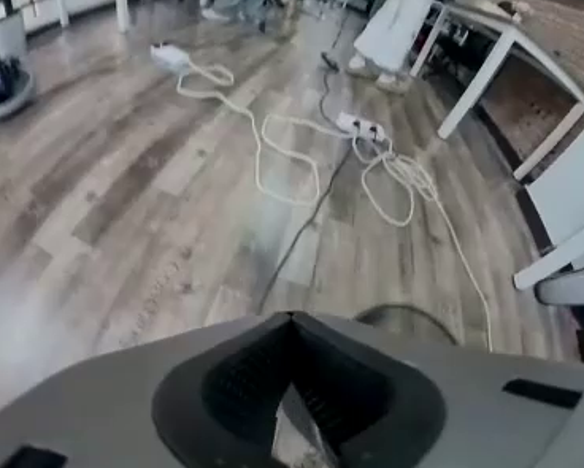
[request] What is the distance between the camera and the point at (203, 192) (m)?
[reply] Roughly 0.63 metres.
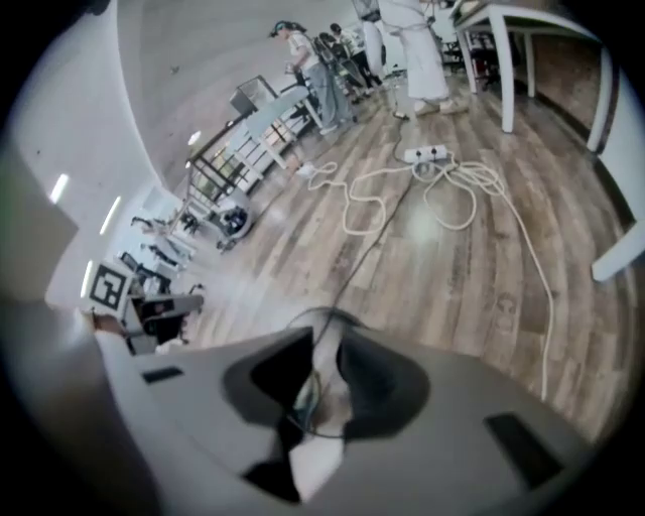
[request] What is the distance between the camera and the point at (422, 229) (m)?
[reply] Roughly 0.52 metres.
